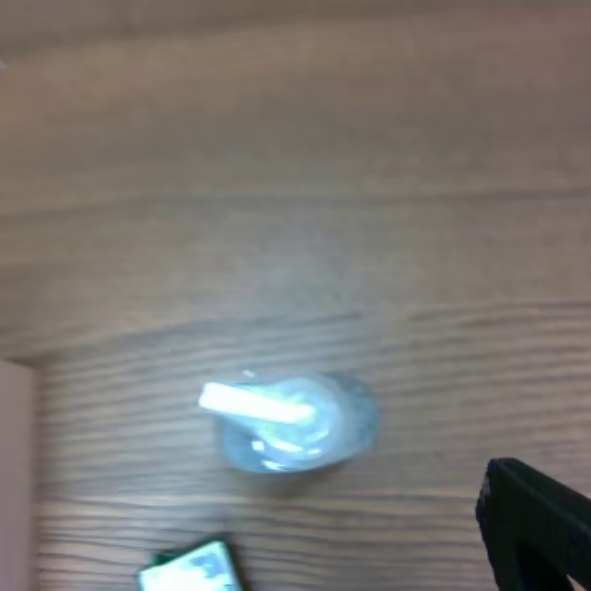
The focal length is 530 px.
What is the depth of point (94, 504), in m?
0.356
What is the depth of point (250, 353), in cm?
37.2
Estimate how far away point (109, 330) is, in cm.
38.6
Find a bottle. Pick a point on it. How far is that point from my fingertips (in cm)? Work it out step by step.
Where the fingertips would meet: pixel (217, 488), depth ≈ 9.5 cm
Bottle: pixel (297, 421), depth ≈ 20.0 cm
Forward = object depth - fingertip depth = 20.0 - 9.5 = 10.5 cm
Right of the fingertips ≈ 3.0 cm
Down from the fingertips ≈ 1.3 cm
Total distance = √(forward² + right² + down²) = √(10.5² + 3.0² + 1.3²) = 11.0 cm
